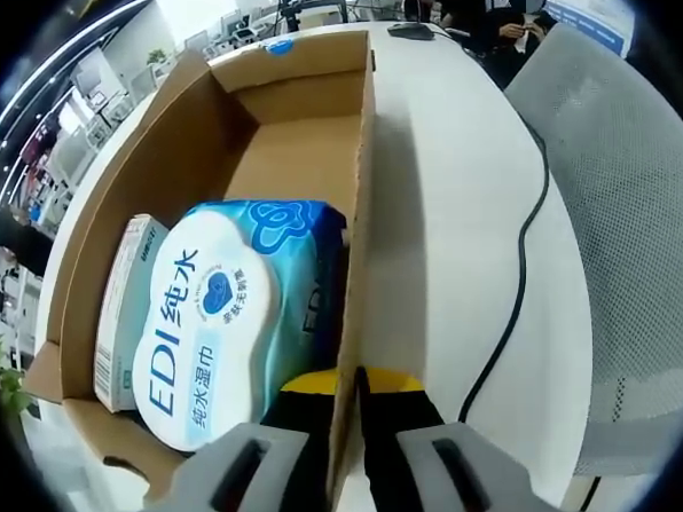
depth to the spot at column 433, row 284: 130 mm.
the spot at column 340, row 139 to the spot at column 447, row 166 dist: 92 mm.
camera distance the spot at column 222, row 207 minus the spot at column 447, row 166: -55 mm.
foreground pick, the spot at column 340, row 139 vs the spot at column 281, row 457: The spot at column 281, row 457.
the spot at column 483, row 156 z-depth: 167 mm.
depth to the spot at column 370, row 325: 126 mm.
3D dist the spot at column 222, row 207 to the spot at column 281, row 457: 110 mm.
